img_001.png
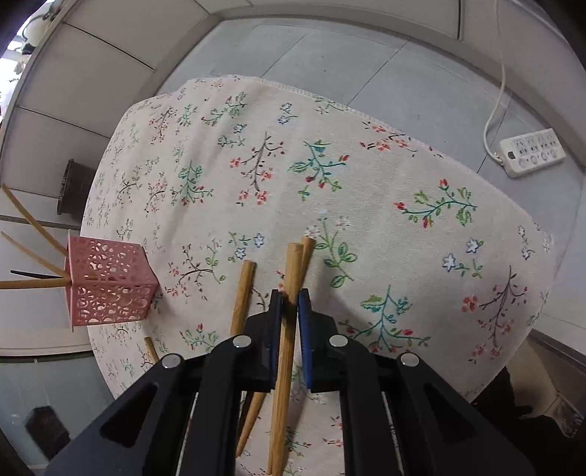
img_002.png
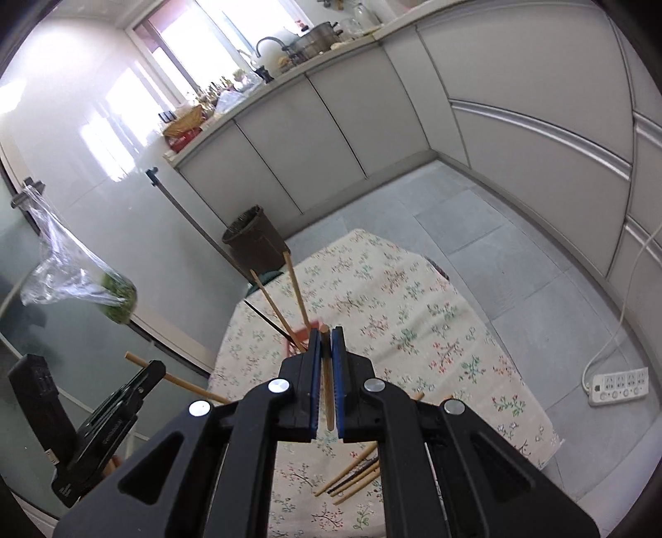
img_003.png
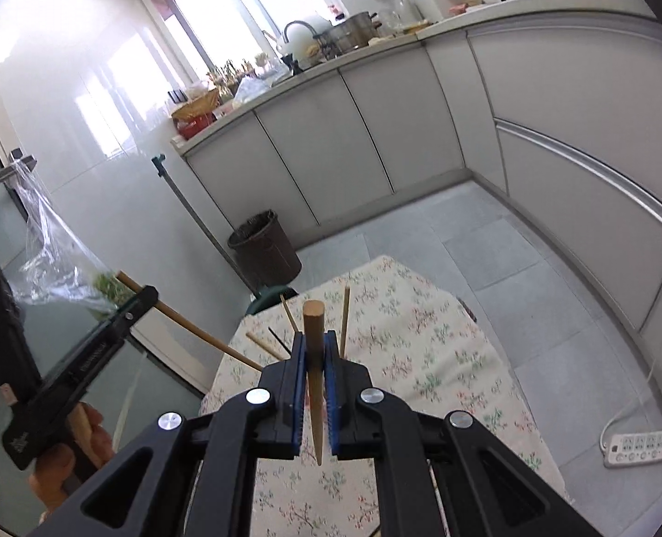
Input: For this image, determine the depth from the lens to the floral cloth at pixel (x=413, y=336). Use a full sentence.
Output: Looking through the camera, the floral cloth at pixel (x=413, y=336) is about 50.9 centimeters away.
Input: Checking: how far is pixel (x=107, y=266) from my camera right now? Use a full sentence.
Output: The camera depth at pixel (x=107, y=266) is 60.2 centimeters.
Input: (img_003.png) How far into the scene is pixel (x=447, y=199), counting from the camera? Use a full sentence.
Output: The depth of pixel (x=447, y=199) is 127.1 centimeters.
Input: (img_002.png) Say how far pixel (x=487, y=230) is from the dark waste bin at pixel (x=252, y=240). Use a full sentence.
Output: Between pixel (x=487, y=230) and the dark waste bin at pixel (x=252, y=240), the distance is 99.7 centimeters.
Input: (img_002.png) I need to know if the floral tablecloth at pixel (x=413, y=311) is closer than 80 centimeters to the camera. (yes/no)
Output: Yes
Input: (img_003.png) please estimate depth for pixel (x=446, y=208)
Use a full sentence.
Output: In camera coordinates, pixel (x=446, y=208) has a depth of 122.7 centimeters.
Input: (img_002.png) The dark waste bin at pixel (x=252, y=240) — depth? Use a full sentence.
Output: Relative to the camera, the dark waste bin at pixel (x=252, y=240) sits at a depth of 115.3 centimeters.
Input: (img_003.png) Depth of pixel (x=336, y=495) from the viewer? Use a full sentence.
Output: From the lens, pixel (x=336, y=495) is about 33.3 centimeters away.
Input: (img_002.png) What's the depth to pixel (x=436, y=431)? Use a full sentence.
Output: Pixel (x=436, y=431) lies at roughly 6.2 centimeters from the camera.
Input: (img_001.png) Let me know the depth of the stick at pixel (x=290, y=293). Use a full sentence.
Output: The depth of the stick at pixel (x=290, y=293) is 13.4 centimeters.
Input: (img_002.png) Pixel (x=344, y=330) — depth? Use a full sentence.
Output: The distance between the lens and pixel (x=344, y=330) is 49.9 centimeters.
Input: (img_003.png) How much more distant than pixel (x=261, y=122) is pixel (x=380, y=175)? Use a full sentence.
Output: The offset in depth of pixel (x=380, y=175) relative to pixel (x=261, y=122) is 18.8 centimeters.
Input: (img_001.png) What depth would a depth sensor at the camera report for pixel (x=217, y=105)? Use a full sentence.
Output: The distance from the camera to pixel (x=217, y=105) is 19.6 centimeters.
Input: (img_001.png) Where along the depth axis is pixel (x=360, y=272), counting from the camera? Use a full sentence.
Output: Pixel (x=360, y=272) appears at a camera distance of 13.4 centimeters.
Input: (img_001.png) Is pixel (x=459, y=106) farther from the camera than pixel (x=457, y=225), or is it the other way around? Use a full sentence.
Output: Seen from the camera, of pixel (x=459, y=106) and pixel (x=457, y=225) the further one is pixel (x=459, y=106).
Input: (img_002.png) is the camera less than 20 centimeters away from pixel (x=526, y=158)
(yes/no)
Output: No
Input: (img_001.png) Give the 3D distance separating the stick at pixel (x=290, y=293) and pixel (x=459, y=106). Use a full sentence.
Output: The estimated distance from pixel (x=459, y=106) to the stick at pixel (x=290, y=293) is 50.3 centimeters.
